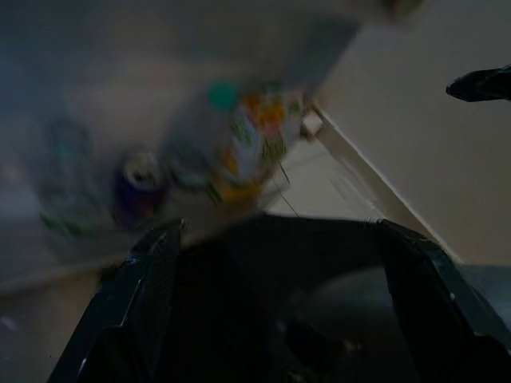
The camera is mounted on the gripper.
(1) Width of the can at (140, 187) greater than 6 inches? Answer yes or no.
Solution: No
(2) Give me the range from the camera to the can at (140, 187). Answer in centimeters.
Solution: Depth: 37.2 centimeters.
